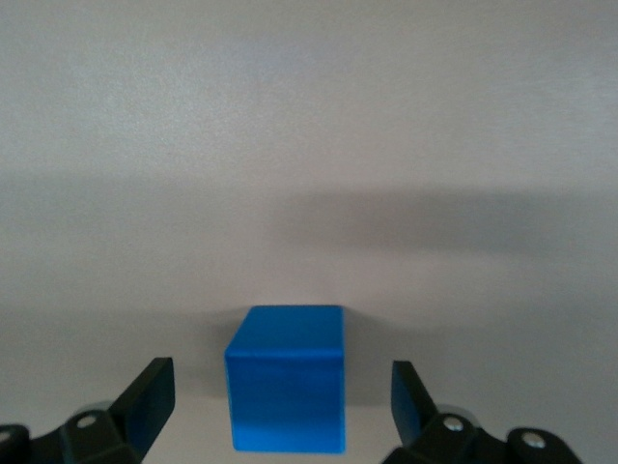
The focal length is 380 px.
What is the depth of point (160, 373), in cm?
13.7
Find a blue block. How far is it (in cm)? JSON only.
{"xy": [284, 355], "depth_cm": 15.6}
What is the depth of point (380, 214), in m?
0.19
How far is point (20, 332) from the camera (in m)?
0.21
